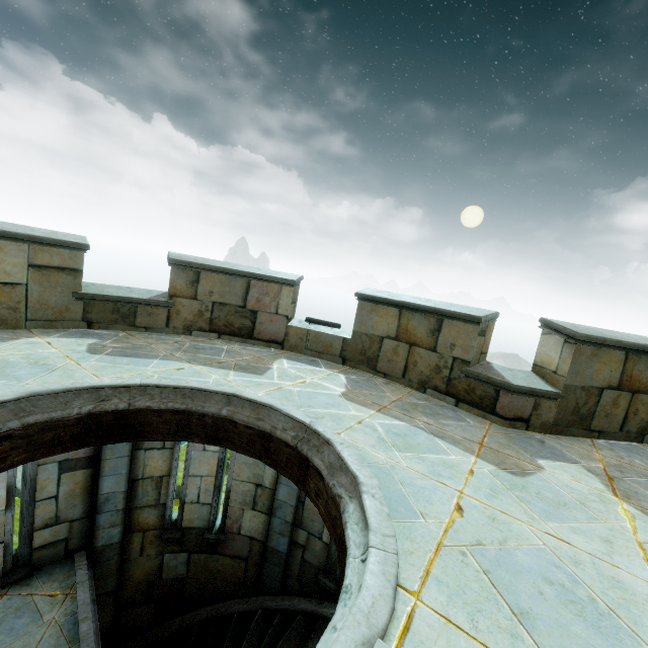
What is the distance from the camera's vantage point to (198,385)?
3867mm

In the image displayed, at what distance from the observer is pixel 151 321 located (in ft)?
19.8

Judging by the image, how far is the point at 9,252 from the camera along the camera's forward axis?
15.3 ft

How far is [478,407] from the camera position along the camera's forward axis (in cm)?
473

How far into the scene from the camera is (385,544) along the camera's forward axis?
6.46ft

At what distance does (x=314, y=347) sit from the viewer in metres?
6.43

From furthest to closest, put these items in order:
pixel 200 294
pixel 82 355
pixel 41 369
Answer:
1. pixel 200 294
2. pixel 82 355
3. pixel 41 369

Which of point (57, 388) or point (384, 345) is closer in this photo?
point (57, 388)

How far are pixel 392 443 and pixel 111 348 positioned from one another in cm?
418

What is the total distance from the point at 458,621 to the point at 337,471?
138 cm

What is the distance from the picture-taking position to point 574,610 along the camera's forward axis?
5.98 ft

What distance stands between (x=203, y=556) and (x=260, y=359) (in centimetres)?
511

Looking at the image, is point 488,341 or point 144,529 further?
point 144,529

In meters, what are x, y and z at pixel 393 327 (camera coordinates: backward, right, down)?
(-5.72, 1.22, 0.06)

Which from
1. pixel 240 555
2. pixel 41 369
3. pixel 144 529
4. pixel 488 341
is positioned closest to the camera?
pixel 41 369

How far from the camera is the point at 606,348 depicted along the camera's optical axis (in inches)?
175

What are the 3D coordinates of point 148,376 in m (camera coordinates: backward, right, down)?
(-4.02, -2.18, 0.65)

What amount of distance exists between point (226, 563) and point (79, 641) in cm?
290

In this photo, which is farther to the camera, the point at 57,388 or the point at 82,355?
the point at 82,355

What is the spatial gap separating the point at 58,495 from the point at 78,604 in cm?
177

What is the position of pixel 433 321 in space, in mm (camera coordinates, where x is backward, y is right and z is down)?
(-5266, 1785, -41)

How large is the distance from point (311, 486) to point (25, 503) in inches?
221

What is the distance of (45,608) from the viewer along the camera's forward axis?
17.3 ft
